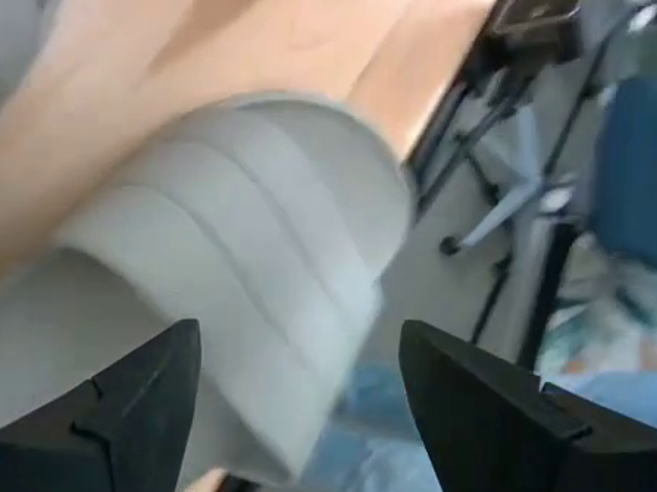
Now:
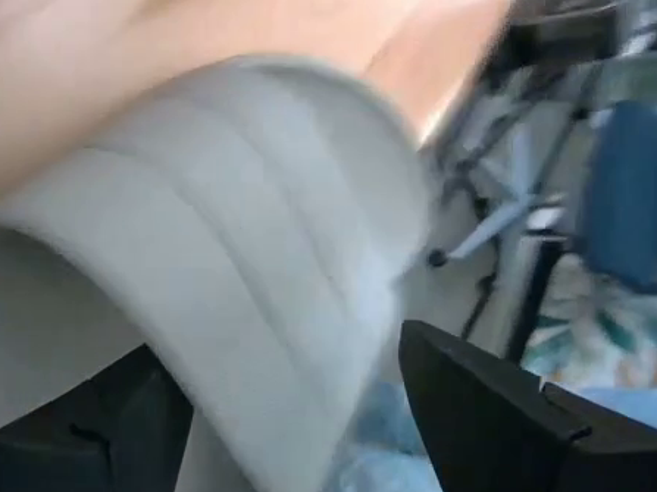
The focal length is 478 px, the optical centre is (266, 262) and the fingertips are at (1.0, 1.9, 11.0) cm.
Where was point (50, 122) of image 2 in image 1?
[90, 162]
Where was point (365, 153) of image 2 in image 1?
[345, 171]
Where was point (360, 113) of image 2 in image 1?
[345, 136]
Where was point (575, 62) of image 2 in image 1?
[543, 64]
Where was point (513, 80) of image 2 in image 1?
[491, 82]
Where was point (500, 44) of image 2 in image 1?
[475, 51]
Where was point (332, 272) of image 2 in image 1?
[322, 276]
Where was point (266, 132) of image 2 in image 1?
[261, 162]
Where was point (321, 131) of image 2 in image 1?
[310, 156]
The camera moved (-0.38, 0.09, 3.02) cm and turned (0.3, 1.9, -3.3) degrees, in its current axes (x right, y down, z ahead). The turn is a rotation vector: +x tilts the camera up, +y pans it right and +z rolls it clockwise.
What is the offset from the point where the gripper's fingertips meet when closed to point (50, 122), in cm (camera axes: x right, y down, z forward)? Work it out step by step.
Same point in image 1: (90, 162)
Lens distortion: small
Corrected for the turn = (90, 162) rotated by (-0.3, -1.9, 3.3) degrees = (78, 153)
Disparity in y = 153 - 122 = 31 px
Pixels from centre = 153 - 262 = -109 px
Depth = (focal length * move down - pixels from centre * move ahead) / disparity = (478 * 0.09 - (-109) * 3.02) / 31 = (43.02 - (-329.18)) / 31 = 372.2 / 31 = 12.0 cm
Right of the camera = (x - centre x) * depth / focal length = (50 - 266) * 12.0 / 478 = -5.4 cm
Down from the camera = (y - centre y) * depth / focal length = (122 - 262) * 12.0 / 478 = -3.5 cm
From the fingertips = (right, down, depth) - fingertips = (-5.4, -3.5, 12.0) - (1.0, 1.9, 11.0) = (-6.4, -5.4, 1.0) cm
Between the fingers? no
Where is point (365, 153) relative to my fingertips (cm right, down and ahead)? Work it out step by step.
Same point in image 1: (345, 171)
Lens distortion: small
Corrected for the turn = (345, 171) rotated by (-0.3, -1.9, 3.3) degrees = (334, 178)
Disparity in x = 334 - 365 = -31 px
Pixels from centre = 334 - 266 = 68 px
Depth = (focal length * move right - pixels from centre * move ahead) / disparity = (478 * (-0.38) - 68 * 3.02) / (-31) = (-181.64 - 205.36) / (-31) = -387 / (-31) = 12.5 cm
Right of the camera = (x - centre x) * depth / focal length = (365 - 266) * 12.5 / 478 = 2.6 cm
Down from the camera = (y - centre y) * depth / focal length = (153 - 262) * 12.5 / 478 = -2.9 cm
From the fingertips = (right, down, depth) - fingertips = (2.6, -2.9, 12.5) - (1.0, 1.9, 11.0) = (1.6, -4.8, 1.5) cm
Between the fingers? no
